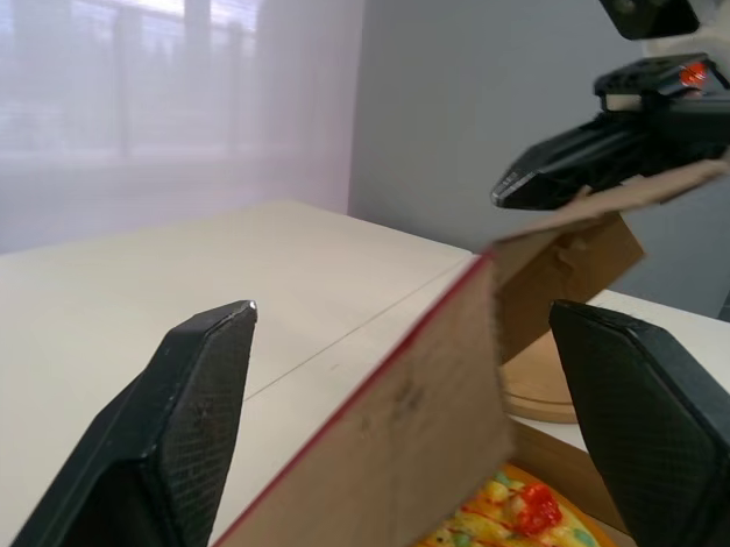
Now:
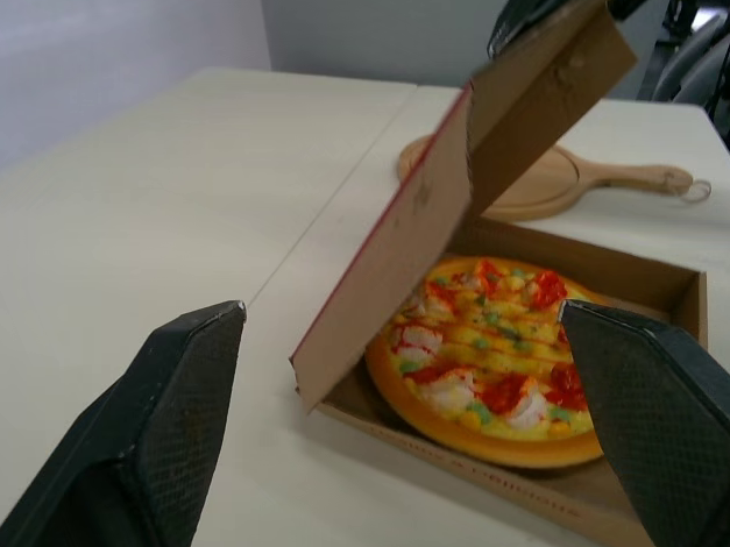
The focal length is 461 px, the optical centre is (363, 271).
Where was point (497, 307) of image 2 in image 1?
[471, 524]
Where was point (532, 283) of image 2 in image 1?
[518, 497]
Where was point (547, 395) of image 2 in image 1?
out of view
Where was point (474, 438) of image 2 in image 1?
out of view
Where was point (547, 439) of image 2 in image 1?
out of view
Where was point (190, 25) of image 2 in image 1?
[281, 163]
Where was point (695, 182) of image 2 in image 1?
out of view
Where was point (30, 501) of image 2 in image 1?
on the gripper
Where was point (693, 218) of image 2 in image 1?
out of view
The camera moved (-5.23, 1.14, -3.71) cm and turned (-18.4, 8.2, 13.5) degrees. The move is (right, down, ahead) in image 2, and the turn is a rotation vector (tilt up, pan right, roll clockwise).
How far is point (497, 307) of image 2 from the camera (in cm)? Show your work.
Same point in image 1: (471, 524)
Lens distortion: small
Without the rotation = (471, 524) rotated by (18.4, -8.2, -13.5) degrees = (428, 332)
Parallax in x = 428 − 497 = -69 px
Pixels from centre = 428 − 363 = 65 px
Depth = (focal length × move right − pixels from centre × move ahead) ÷ parallax = (461 × (-5.23) − 65 × (-3.71)) ÷ (-69) = (-2411.03 − (-241.15)) ÷ (-69) = -2169.88 ÷ (-69) = 31.4 cm
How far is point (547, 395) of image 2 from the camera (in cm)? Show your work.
Same point in image 1: out of view, so can't triangulate
Depth ≈ 24.9 cm
